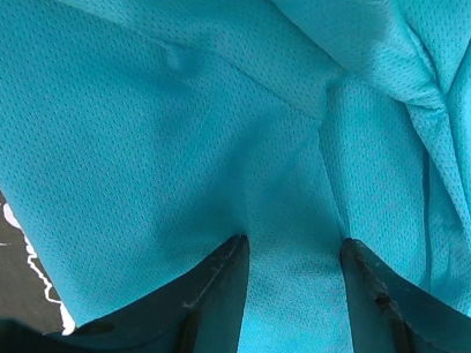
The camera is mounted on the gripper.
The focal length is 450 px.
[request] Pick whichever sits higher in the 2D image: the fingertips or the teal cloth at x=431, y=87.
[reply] the teal cloth at x=431, y=87
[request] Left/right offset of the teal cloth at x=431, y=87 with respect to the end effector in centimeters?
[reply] 3.8 cm to the right
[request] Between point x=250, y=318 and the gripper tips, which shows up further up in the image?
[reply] the gripper tips
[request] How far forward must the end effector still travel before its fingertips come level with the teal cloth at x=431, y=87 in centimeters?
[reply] 2.0 cm
